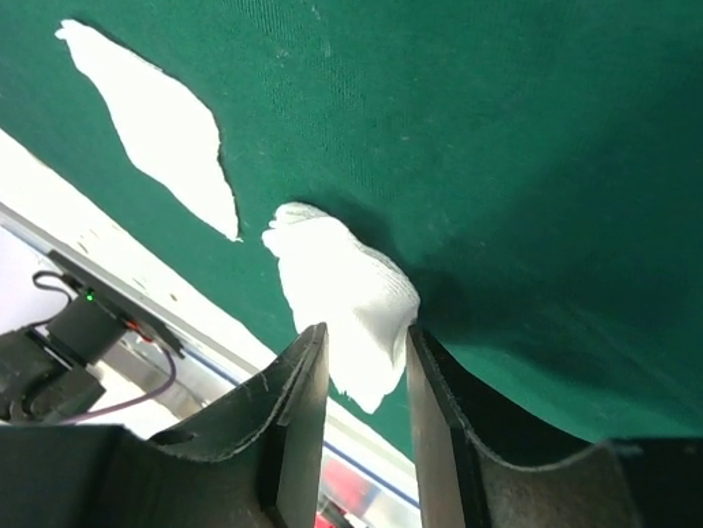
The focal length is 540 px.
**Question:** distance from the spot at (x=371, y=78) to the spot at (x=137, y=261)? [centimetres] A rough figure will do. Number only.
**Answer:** 31

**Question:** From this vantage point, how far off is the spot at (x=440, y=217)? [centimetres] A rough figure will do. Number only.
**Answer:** 11

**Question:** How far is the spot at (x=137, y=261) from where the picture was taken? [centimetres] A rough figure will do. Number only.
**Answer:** 37

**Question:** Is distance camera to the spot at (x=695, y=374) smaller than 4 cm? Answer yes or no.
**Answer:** No

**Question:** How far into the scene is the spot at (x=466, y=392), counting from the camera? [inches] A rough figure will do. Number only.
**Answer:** 4

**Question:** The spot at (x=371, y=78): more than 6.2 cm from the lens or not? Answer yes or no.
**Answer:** Yes

